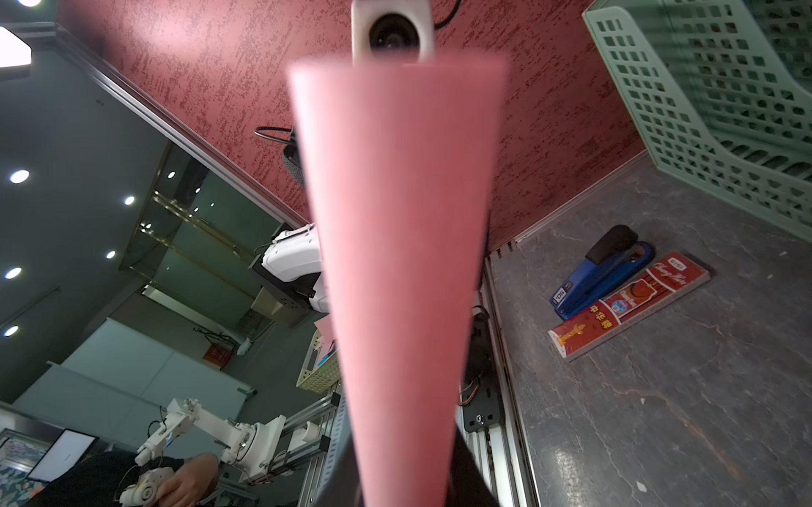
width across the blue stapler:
0.06 meters
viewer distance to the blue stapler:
0.41 meters
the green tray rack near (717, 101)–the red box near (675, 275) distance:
0.25 meters
